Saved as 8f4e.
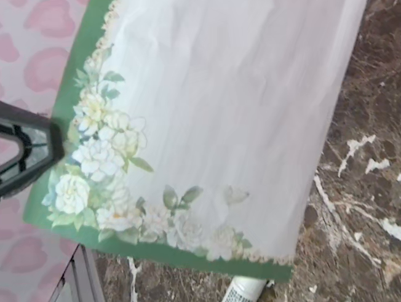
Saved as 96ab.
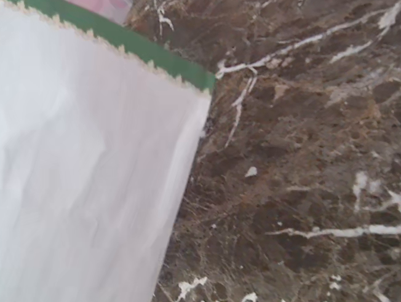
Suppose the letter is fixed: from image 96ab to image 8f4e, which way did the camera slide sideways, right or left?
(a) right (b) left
(b)
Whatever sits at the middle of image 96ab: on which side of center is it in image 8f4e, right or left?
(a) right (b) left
(a)
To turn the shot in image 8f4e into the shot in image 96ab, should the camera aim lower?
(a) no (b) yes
(a)
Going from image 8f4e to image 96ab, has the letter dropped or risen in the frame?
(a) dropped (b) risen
(a)
